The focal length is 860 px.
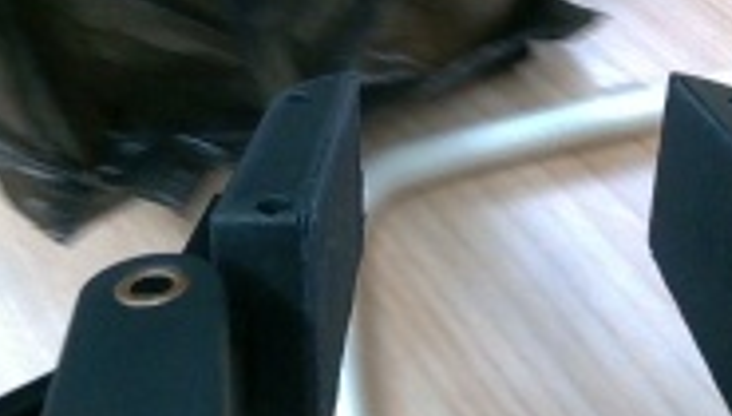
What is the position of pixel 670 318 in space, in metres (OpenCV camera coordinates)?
(0.071, 0.026, 0.200)

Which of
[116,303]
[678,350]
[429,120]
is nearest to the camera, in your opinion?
[116,303]

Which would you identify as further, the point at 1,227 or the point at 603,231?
the point at 1,227

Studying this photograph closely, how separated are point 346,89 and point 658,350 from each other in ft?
0.412

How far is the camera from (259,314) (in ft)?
0.257

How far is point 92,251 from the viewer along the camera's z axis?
0.228 metres

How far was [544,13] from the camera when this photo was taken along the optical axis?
210 millimetres

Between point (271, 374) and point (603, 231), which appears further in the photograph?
point (603, 231)

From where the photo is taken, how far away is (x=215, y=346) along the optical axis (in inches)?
2.60

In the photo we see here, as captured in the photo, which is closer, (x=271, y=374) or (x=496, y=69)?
(x=271, y=374)

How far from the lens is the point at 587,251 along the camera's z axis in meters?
0.209

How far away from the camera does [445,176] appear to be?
22.2 centimetres

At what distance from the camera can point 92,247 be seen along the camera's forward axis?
0.228 metres

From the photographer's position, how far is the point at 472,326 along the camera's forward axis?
0.206 metres

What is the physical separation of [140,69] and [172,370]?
0.107m

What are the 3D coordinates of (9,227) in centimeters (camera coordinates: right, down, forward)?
(-9.3, 0.4, 23.5)

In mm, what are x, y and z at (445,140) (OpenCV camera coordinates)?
(20, -17, 215)

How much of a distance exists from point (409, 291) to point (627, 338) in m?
0.052

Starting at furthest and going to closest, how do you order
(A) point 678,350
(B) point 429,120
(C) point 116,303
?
1. (B) point 429,120
2. (A) point 678,350
3. (C) point 116,303

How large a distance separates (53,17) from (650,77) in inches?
6.04

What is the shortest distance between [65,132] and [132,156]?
0.019m

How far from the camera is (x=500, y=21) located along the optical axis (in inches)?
8.12

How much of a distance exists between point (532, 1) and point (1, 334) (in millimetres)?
154
